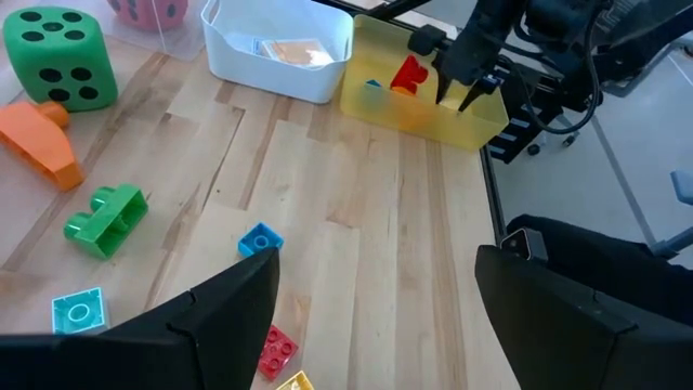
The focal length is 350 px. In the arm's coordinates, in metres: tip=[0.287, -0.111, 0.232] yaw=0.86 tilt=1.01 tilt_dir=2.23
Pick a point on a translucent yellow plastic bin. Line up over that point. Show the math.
Translucent yellow plastic bin: at (388, 108)
Where the gripper would land: (279, 378)
Gap right in the picture ≈ 0.112 m
Gap up in the picture ≈ 0.356 m
Picture right, in the arm's axes = (cos(yaw), sin(yaw)) = (cos(0.86), sin(0.86)) = (0.652, 0.758)
Picture up, in the arm's axes = (-sin(yaw), cos(yaw)) = (-0.758, 0.652)
Move = gap right × picture right + gap up × picture up = 0.112 × (0.652, 0.758) + 0.356 × (-0.758, 0.652) = (-0.197, 0.317) m
New position = tip + move = (0.287, -0.111) + (-0.197, 0.317) = (0.090, 0.206) m
Length of the move = √((-0.197)² + 0.317²) = 0.373 m
Already lined up (within 0.02 m)? 0.373 ≥ 0.02, so no
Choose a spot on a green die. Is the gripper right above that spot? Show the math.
Green die: at (54, 36)
Where the gripper would land: (279, 378)
Gap right in the picture ≈ -0.265 m
Gap up in the picture ≈ 0.282 m
Picture right, in the arm's axes = (cos(yaw), sin(yaw)) = (cos(0.86), sin(0.86)) = (0.652, 0.758)
Picture up, in the arm's axes = (-sin(yaw), cos(yaw)) = (-0.758, 0.652)
Move = gap right × picture right + gap up × picture up = -0.265 × (0.652, 0.758) + 0.282 × (-0.758, 0.652) = (-0.387, -0.017) m
New position = tip + move = (0.287, -0.111) + (-0.387, -0.017) = (-0.100, -0.128) m
Length of the move = √((-0.387)² + (-0.017)²) = 0.387 m
Lined up (within 0.02 m)? 0.387 ≥ 0.02, so no
